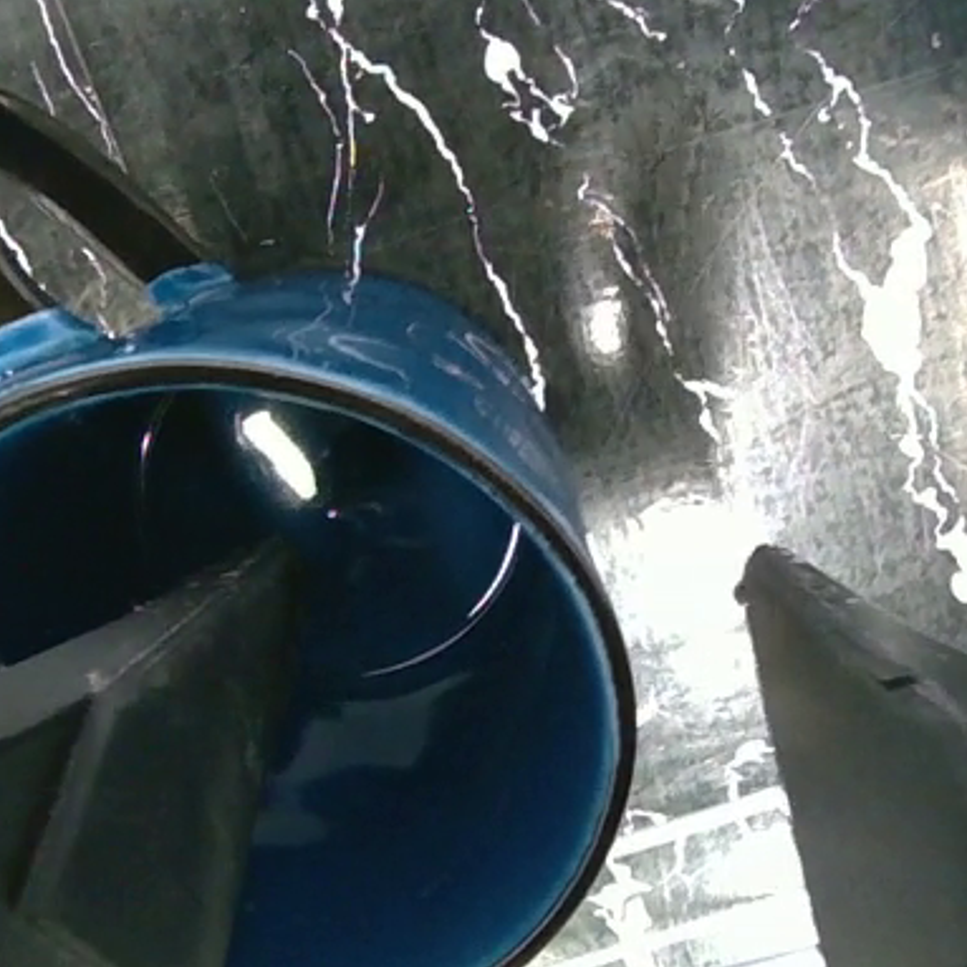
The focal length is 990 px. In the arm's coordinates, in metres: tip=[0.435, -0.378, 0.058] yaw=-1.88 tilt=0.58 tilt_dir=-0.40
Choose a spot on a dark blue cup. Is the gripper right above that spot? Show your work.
Dark blue cup: at (410, 576)
Where the gripper would land: (513, 471)
Error right in the picture ≈ -0.019 m
Error up in the picture ≈ -0.016 m
Picture right, in the arm's axes = (cos(yaw), sin(yaw)) = (cos(-1.88), sin(-1.88)) = (-0.304, -0.953)
Picture up, in the arm's axes = (-sin(yaw), cos(yaw)) = (0.953, -0.304)
Move = error right × picture right + error up × picture up = -0.019 × (-0.304, -0.953) + (-0.016) × (0.953, -0.304) = (-0.009, 0.023) m
Target = tip + move = (0.435, -0.378) + (-0.009, 0.023) = (0.426, -0.355) m
Length of the move = √((-0.009)² + 0.023²) = 0.025 m
Lined up (within 0.02 m)? 0.025 ≥ 0.02, so no
